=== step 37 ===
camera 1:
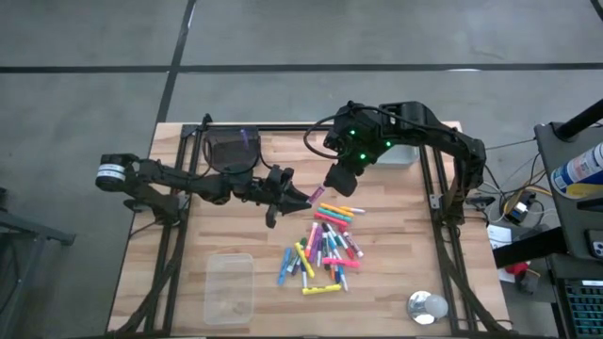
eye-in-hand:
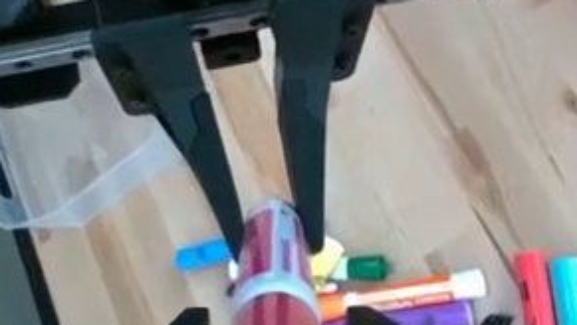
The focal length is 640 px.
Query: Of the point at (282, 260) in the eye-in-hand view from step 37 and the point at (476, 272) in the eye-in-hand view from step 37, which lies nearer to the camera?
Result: the point at (282, 260) in the eye-in-hand view from step 37
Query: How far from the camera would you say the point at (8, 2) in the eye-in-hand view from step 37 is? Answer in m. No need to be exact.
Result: around 0.19 m
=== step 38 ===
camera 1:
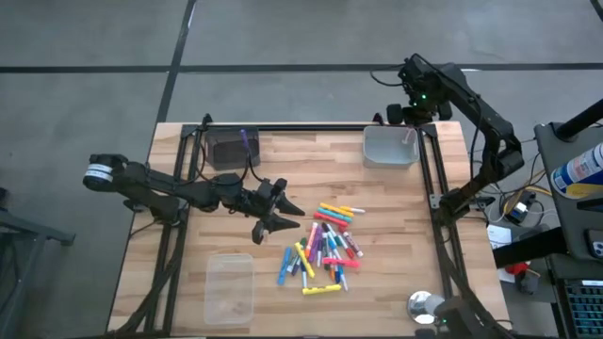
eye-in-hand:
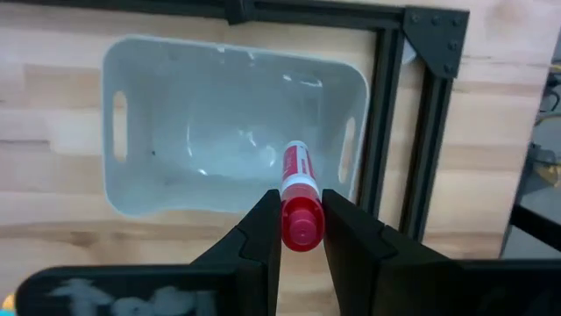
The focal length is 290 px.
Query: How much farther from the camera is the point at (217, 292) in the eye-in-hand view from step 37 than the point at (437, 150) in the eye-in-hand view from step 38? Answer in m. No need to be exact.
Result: 0.21 m
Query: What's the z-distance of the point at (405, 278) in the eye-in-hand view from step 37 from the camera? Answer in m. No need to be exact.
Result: around 0.45 m
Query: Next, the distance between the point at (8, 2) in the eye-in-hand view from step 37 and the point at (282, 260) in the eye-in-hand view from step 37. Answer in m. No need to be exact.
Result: around 0.12 m
